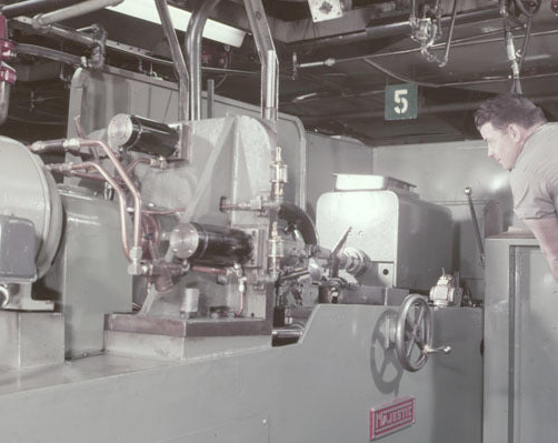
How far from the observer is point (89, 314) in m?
1.56

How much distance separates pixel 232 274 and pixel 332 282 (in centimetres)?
61

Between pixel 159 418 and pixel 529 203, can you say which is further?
pixel 529 203

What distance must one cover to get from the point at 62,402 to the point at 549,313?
81.0 inches

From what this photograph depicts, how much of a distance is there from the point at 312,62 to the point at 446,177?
33.2 inches

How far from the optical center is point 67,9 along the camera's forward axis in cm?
211

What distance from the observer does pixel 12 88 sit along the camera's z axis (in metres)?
4.15

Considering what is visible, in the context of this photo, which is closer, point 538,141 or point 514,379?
point 538,141

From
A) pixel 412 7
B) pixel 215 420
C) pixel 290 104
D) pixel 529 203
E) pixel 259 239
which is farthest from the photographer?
pixel 290 104

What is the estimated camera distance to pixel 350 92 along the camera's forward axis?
450cm

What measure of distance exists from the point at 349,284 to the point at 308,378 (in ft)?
2.08

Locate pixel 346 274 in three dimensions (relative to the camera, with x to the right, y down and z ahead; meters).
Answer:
(0.22, 0.18, 2.49)

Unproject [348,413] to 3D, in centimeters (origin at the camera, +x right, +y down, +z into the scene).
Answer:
(18, 50, 194)

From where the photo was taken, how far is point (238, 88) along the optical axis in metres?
4.57

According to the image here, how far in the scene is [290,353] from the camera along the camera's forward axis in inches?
67.6

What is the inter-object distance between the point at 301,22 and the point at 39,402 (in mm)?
2741

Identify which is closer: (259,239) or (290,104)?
(259,239)

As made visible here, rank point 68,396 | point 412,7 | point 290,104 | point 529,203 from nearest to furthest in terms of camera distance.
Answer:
1. point 68,396
2. point 529,203
3. point 412,7
4. point 290,104

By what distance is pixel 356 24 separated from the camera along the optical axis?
331 centimetres

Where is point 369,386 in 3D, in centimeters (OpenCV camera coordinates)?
(24, 45, 204)

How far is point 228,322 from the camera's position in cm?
164

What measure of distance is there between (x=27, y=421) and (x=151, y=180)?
829 millimetres

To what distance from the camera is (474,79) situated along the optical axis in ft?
14.0
